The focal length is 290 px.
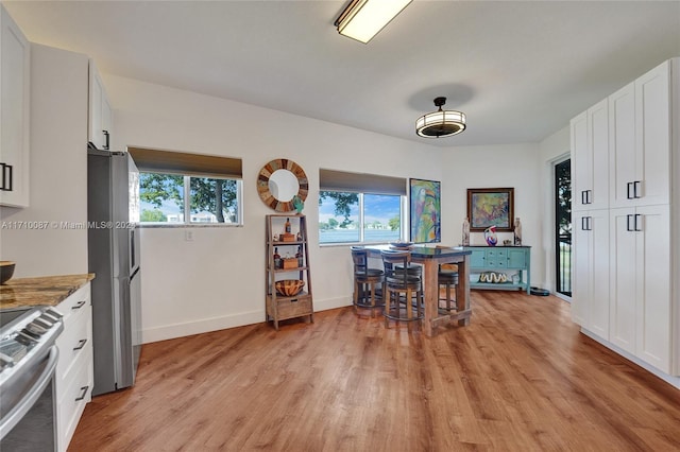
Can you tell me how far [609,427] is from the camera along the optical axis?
1681mm

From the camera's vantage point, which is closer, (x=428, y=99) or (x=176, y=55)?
(x=176, y=55)

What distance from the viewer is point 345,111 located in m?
3.73

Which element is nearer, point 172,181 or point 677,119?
point 677,119

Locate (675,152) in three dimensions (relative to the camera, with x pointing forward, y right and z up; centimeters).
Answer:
(206, 241, 53)

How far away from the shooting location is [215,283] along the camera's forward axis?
10.8 feet

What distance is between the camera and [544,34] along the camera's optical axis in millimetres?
2191

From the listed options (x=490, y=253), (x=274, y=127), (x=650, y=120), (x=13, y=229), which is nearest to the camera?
(x=13, y=229)

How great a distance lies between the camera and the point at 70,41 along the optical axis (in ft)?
7.46

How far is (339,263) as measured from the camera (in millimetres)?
4250

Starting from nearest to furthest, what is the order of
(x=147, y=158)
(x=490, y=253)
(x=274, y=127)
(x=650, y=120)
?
(x=650, y=120) → (x=147, y=158) → (x=274, y=127) → (x=490, y=253)

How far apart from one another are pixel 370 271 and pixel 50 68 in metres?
3.58

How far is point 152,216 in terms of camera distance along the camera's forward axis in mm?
3059

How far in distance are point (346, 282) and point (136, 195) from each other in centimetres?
287

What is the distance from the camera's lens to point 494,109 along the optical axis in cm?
369

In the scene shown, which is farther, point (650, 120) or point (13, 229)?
point (650, 120)

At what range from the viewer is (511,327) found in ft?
10.9

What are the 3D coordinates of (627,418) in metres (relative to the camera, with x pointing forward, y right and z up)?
(1.76, 1.76, -1.18)

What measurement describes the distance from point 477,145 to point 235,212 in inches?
179

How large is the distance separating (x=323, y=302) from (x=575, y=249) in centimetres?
310

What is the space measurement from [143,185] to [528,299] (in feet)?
18.1

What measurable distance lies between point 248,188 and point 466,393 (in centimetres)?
298

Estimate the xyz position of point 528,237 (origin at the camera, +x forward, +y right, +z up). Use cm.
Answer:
(525, 345, -20)
